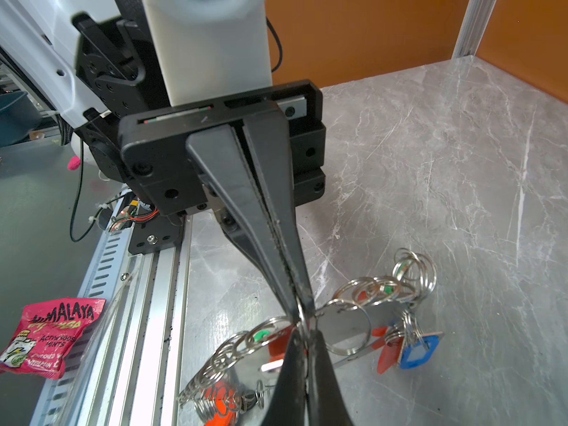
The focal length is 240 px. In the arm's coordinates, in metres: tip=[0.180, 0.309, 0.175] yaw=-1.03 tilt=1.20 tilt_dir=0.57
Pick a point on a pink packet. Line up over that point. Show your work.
Pink packet: at (53, 323)
Spot straight below the gripper: (318, 394)
Offset right in the image ≈ -0.290 m
Offset up in the image ≈ 0.062 m
Image right, in the arm's axes = (cos(yaw), sin(yaw)) = (cos(-1.03), sin(-1.03)) = (0.515, -0.857)
Image up, in the arm's axes = (-sin(yaw), cos(yaw)) = (0.857, 0.515)
Move = offset right · image right + offset up · image up = -0.290 · (0.515, -0.857) + 0.062 · (0.857, 0.515) = (-0.096, 0.280) m
Goal = tip + move = (0.180, 0.309) + (-0.096, 0.280) = (0.084, 0.589) m
Length of the move = √((-0.096)² + 0.280²) = 0.296 m
Lined up before moving (within 0.02 m)? 0.296 ≥ 0.02, so no
